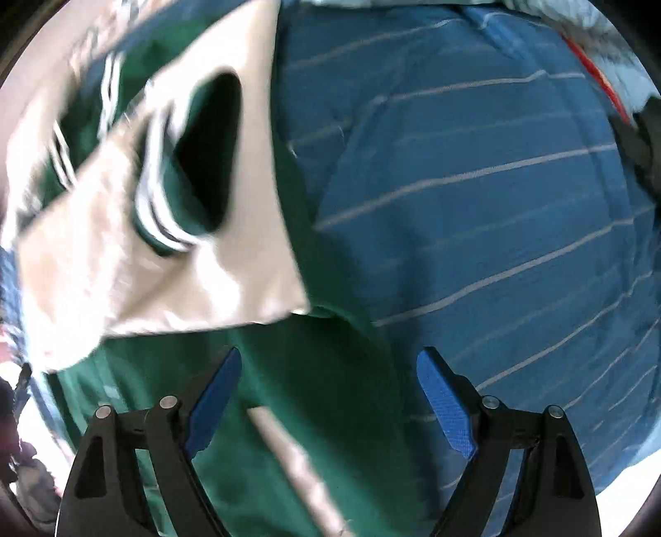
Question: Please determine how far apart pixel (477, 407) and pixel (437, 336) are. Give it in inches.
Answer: Approximately 3.4 inches.

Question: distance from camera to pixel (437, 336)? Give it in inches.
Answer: That's 5.7 inches.

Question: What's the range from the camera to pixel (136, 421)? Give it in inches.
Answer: 2.0 inches from the camera.

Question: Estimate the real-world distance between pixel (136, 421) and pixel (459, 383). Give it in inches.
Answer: Estimated: 4.2 inches.

